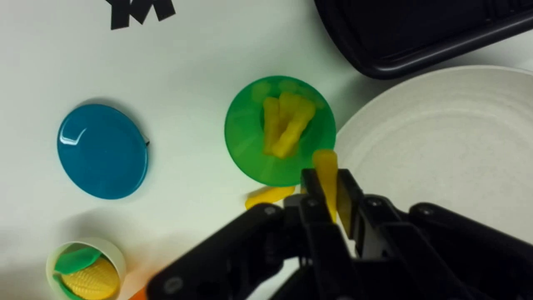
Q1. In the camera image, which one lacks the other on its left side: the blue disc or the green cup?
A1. the blue disc

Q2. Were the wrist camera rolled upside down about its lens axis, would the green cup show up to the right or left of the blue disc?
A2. left

